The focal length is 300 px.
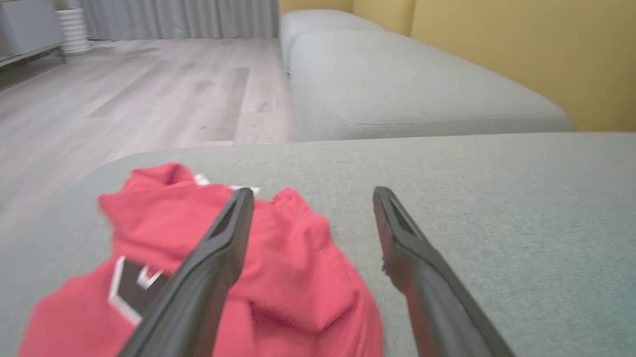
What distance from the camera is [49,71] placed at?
2071mm

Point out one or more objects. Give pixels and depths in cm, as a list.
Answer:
- garment [288, 285]: 16.9 cm

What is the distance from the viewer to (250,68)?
2.153 meters

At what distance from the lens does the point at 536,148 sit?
39.9cm

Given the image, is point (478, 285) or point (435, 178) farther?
point (435, 178)

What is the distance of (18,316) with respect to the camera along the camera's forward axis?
0.201m

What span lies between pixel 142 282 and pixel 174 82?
1977 mm

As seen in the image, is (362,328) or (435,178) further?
(435,178)

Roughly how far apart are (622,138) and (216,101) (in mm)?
1558

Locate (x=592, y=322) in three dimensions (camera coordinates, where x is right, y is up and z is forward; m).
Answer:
(0.181, -0.095, 0.193)

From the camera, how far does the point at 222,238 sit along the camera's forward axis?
80 mm

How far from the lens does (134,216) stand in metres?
0.190

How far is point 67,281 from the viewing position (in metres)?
0.161

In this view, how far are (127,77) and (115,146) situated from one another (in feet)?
3.479

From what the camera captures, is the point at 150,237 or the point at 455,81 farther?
the point at 455,81

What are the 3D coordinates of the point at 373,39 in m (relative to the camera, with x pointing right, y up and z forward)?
(0.215, 0.542, 1.163)

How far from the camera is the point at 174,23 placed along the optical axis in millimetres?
3119

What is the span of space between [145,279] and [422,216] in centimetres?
22.1
